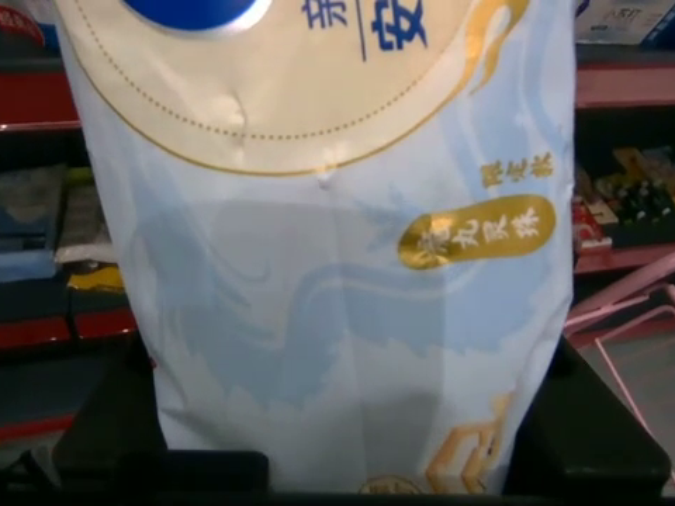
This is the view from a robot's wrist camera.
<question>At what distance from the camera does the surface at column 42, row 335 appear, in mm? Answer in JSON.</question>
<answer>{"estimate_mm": 652}</answer>
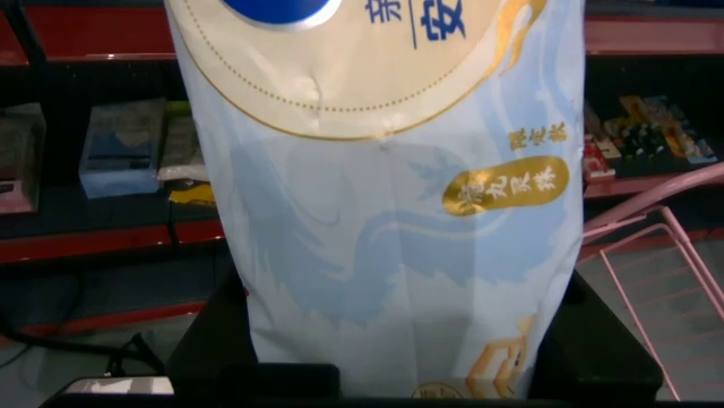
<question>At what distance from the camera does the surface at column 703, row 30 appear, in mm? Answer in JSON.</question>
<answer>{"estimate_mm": 441}</answer>
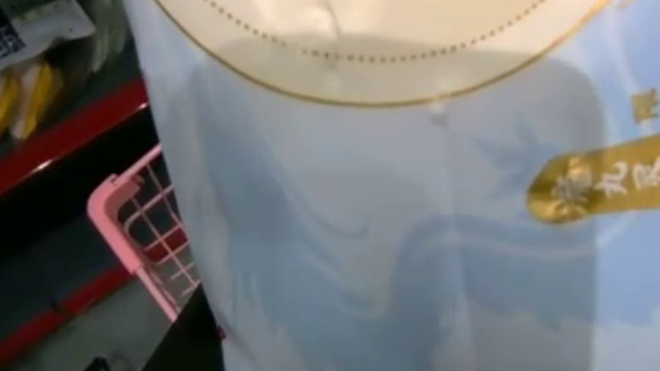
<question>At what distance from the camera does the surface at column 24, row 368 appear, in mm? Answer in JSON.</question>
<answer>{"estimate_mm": 1157}</answer>
